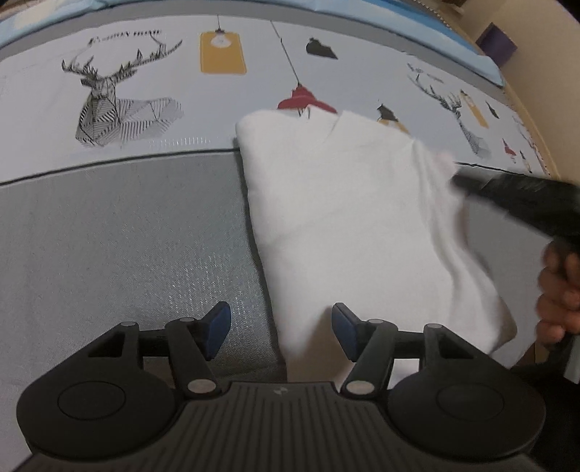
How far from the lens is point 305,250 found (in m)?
0.185

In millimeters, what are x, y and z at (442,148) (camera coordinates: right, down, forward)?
(263, -157, 373)

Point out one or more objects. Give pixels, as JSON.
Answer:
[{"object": "white garment", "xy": [344, 203]}, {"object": "grey band", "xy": [127, 235]}]

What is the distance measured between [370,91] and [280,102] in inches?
6.70

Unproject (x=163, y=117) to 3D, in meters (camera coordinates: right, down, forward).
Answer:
(-0.128, -0.134, 0.246)

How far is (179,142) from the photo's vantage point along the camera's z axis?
24.2cm

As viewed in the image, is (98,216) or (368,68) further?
(368,68)

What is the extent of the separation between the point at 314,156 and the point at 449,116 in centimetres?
42.6

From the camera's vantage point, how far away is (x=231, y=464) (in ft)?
0.122

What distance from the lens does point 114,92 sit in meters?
0.238

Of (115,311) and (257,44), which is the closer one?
(115,311)

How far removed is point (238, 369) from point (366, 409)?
164 millimetres

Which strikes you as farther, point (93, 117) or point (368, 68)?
point (368, 68)

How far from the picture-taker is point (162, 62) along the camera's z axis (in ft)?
0.886

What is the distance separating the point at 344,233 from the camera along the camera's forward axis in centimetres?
19.6

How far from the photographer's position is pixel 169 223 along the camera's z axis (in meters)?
0.215

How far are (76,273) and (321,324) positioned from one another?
20.1 cm

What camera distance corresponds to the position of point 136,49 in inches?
10.49
